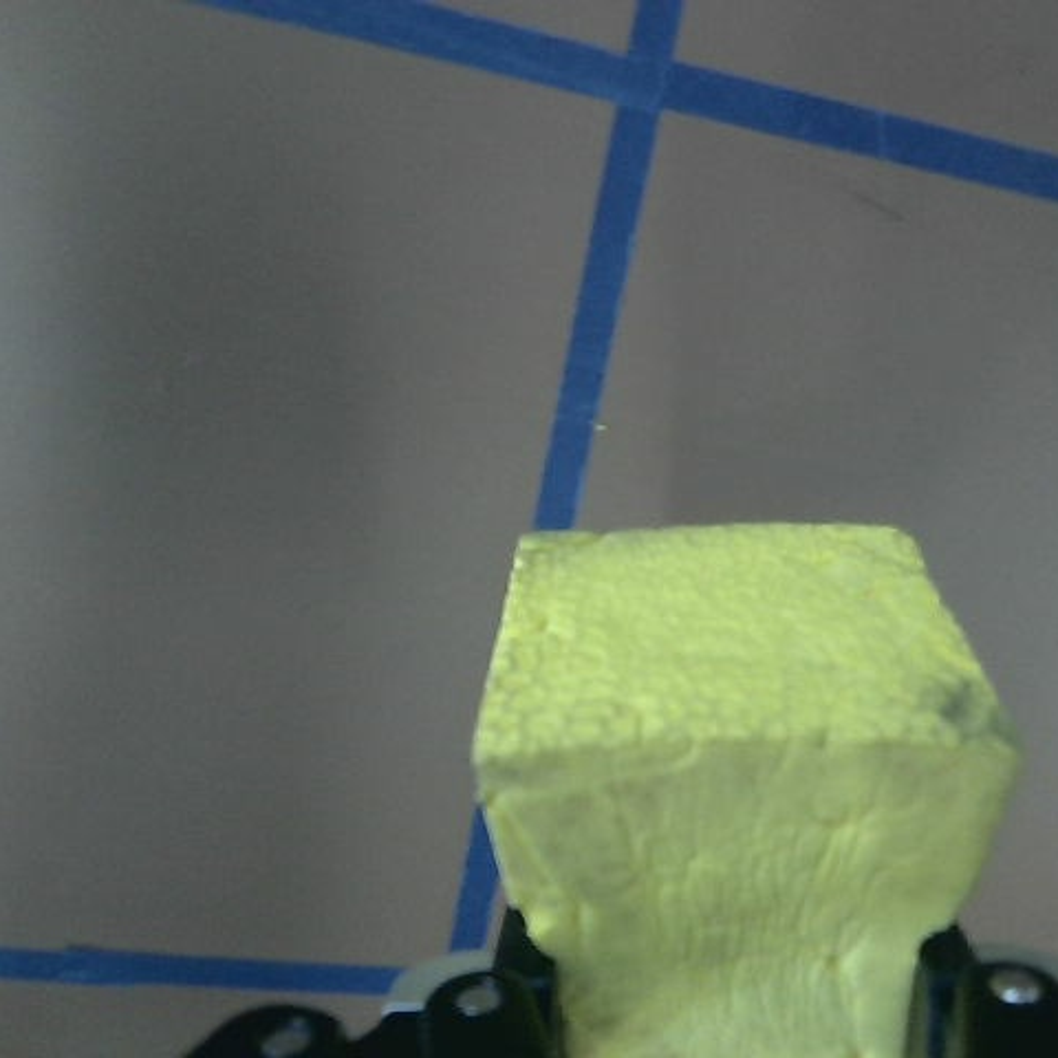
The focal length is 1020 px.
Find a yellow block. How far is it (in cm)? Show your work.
Position in the image: (743, 750)
Opposite edges: (477, 791), (1010, 791)
Apparent span = 1010 - 477 = 533 px
Real span ≈ 6.2 cm
Distance = focal length * real span / apparent span = 1020 * 6.2 / 533 = 11.9 cm
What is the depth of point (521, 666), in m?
0.13
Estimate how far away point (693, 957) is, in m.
0.12
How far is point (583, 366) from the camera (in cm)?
23.7
